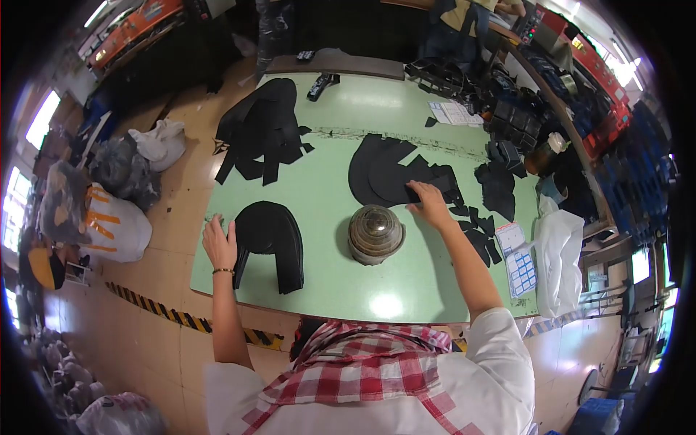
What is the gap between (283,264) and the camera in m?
0.507

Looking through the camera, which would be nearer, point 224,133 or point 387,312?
point 387,312

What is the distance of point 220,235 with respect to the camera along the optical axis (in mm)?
453

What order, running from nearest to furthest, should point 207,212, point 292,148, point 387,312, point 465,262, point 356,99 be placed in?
point 465,262
point 387,312
point 207,212
point 292,148
point 356,99

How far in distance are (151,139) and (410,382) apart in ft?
6.536

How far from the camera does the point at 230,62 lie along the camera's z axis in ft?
5.513

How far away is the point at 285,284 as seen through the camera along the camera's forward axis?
1.614 ft

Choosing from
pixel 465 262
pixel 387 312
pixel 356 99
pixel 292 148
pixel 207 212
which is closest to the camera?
pixel 465 262

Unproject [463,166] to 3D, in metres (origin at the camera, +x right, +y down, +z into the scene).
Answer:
(0.386, -0.205, 0.608)

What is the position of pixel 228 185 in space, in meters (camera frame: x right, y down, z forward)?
(-0.334, -0.137, 0.593)

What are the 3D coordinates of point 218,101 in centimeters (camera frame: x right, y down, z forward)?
(-119.4, -126.5, 166.3)

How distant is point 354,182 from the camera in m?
0.585

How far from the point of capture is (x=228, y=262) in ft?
1.445

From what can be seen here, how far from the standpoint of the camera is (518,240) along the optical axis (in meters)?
0.530

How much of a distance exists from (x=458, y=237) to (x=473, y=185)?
0.277 m

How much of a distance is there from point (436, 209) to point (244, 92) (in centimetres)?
217.4

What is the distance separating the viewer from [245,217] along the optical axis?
555 mm

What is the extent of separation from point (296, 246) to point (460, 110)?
0.765 metres

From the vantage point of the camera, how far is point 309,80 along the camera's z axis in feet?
2.409

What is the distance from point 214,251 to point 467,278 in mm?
535

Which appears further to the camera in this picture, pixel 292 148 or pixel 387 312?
pixel 292 148

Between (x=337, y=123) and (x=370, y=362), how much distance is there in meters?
0.662

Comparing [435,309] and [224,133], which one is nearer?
[435,309]
